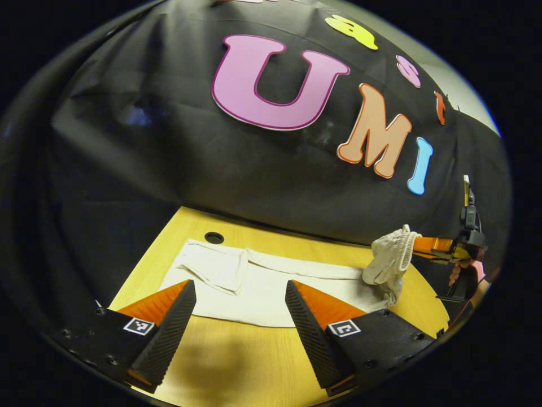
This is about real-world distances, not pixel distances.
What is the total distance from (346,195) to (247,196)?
32.6 cm

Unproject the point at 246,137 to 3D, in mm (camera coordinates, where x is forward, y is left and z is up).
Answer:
(430, 58, 191)

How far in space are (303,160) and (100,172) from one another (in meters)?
0.591

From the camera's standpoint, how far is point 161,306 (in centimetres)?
8.1

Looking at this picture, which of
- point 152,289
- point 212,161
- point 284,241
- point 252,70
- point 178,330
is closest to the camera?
point 178,330

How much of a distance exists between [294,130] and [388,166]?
1.206 ft

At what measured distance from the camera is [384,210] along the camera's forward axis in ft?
2.043

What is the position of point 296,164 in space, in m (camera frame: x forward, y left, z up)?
(0.488, -0.073, 0.121)

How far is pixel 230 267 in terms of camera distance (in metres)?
0.394

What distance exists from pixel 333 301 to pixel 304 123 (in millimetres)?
447

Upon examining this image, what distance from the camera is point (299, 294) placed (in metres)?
0.121

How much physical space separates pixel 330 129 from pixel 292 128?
111 millimetres

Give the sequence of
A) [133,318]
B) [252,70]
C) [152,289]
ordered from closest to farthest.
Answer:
1. [133,318]
2. [152,289]
3. [252,70]

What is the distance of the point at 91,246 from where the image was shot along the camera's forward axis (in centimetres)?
37.2

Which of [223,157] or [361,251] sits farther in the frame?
[361,251]

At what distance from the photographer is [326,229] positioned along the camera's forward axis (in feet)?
2.079

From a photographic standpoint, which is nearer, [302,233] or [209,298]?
[209,298]

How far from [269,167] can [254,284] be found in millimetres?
341

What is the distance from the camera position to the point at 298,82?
359 millimetres

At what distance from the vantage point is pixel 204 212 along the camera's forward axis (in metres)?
0.601

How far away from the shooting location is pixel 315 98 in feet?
1.271

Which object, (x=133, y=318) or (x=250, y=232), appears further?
(x=250, y=232)

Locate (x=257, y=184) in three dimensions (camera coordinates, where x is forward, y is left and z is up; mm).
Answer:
(512, 37, 61)
